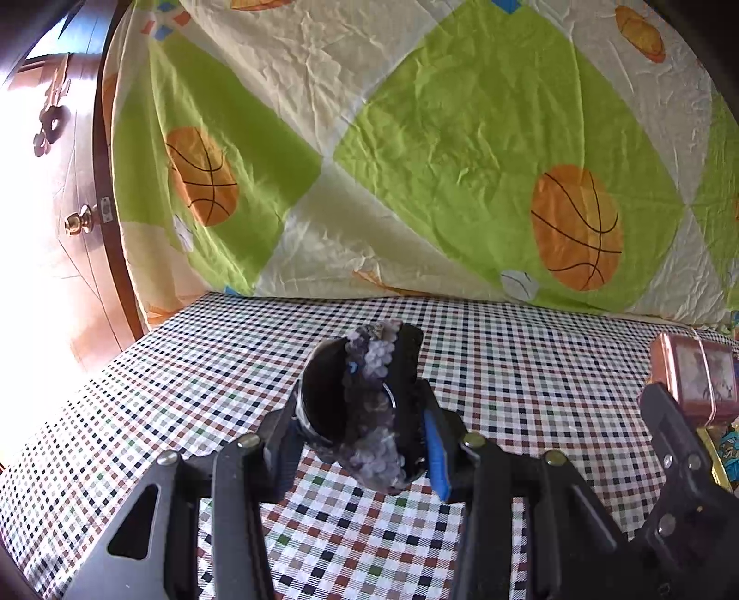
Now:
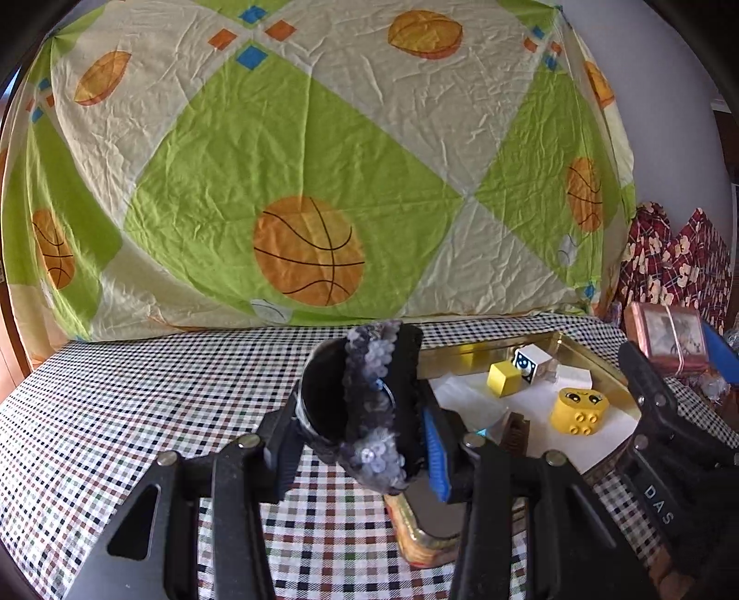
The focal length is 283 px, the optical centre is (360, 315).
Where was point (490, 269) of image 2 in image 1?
[691, 280]
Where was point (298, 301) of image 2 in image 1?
[559, 280]
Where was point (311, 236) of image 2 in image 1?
[586, 213]
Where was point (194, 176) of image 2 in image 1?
[460, 107]
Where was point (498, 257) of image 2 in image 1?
[697, 269]
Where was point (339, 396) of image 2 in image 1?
on the gripper
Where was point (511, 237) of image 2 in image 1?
[706, 252]
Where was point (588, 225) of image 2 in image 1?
out of view
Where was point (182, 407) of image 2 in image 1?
[469, 406]
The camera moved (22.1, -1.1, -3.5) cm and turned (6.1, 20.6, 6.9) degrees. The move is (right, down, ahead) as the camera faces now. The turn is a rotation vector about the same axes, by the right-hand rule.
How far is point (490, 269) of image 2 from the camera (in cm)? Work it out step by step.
Match in image 1: (691, 280)
Lens distortion: too large to triangulate
Depth ≈ 43.4 cm
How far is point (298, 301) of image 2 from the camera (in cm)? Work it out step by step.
Match in image 1: (559, 280)
Lens distortion: too large to triangulate
Depth ≈ 40.8 cm
